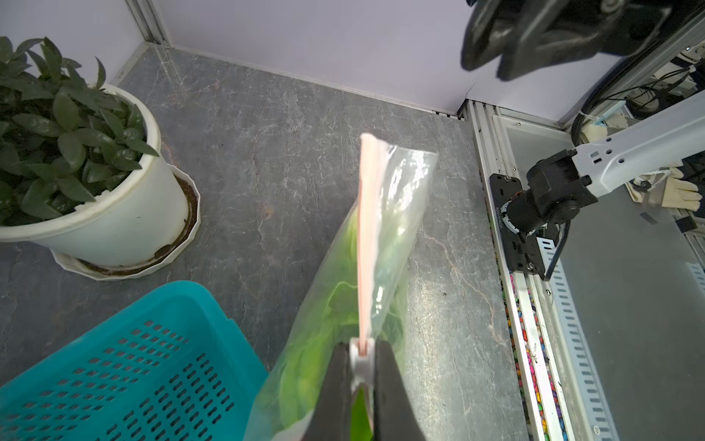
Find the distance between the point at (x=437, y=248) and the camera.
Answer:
roughly 0.427 m
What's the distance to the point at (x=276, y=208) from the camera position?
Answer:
roughly 0.398 m
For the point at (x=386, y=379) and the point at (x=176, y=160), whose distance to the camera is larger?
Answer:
the point at (x=176, y=160)
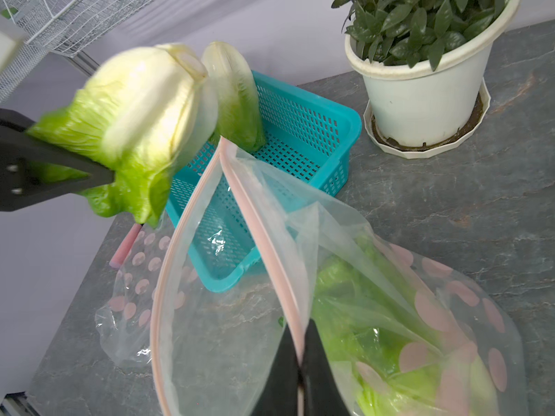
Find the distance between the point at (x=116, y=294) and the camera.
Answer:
roughly 0.515 m
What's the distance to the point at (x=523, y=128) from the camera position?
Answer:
roughly 0.267 m
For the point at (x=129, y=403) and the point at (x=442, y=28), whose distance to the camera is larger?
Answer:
the point at (x=129, y=403)
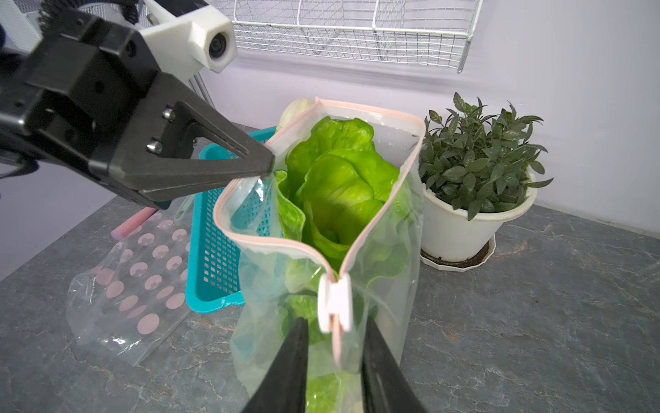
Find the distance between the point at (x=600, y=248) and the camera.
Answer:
roughly 0.399 m
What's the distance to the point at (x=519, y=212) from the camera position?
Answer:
roughly 0.285 m
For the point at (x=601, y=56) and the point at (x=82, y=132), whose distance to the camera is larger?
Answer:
the point at (x=601, y=56)
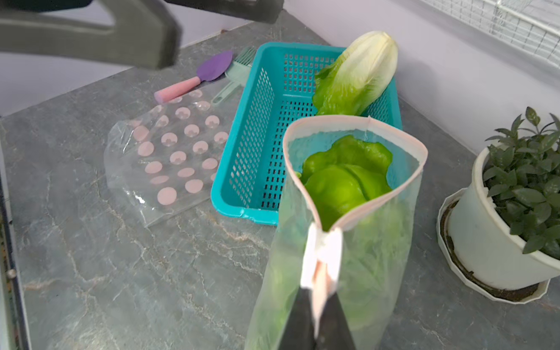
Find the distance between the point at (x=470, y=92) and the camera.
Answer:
roughly 0.478 m
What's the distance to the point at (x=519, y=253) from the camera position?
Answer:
roughly 0.293 m
